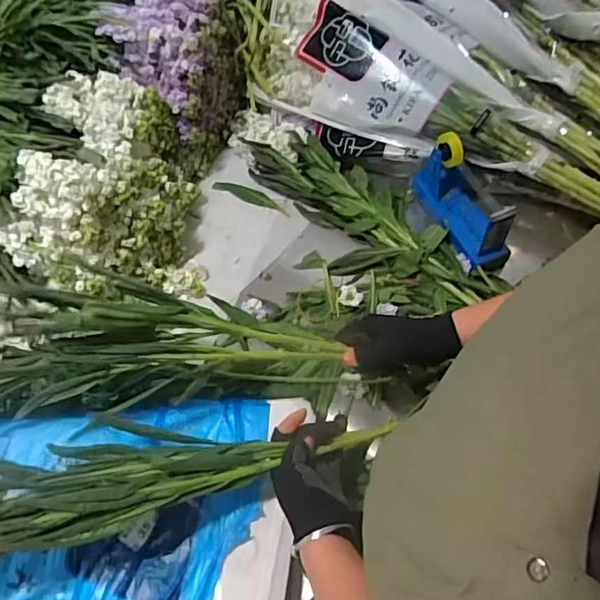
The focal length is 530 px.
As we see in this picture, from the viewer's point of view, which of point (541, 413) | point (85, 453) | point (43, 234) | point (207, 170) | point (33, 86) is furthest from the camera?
point (207, 170)

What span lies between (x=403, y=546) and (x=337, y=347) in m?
0.312

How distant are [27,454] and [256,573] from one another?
316 millimetres

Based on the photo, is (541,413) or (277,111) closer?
(541,413)

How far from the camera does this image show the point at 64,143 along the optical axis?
2.579ft

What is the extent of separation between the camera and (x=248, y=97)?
102.9 cm

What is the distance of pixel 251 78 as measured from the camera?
1007mm

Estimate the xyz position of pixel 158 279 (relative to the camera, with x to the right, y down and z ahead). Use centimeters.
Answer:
(-21.6, -3.1, 81.5)

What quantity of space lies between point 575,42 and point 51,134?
0.827 metres

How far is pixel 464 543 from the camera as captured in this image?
25.5 cm

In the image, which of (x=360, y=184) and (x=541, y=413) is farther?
(x=360, y=184)

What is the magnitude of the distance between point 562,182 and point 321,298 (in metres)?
0.396

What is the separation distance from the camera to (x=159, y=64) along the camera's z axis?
0.847 meters

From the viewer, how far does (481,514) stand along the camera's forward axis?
257 mm

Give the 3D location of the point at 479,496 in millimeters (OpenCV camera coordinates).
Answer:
(89, 98, 265)

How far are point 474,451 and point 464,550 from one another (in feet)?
0.175

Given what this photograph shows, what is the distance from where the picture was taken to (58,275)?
72.2 cm

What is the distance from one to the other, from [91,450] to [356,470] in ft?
1.055

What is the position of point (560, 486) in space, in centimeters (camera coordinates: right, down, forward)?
(11.4, 8.2, 23.4)

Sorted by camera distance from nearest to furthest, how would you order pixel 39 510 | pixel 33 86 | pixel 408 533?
pixel 408 533 < pixel 39 510 < pixel 33 86

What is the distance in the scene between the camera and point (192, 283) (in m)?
0.843

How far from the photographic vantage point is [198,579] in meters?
0.578

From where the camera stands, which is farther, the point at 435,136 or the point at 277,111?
the point at 277,111
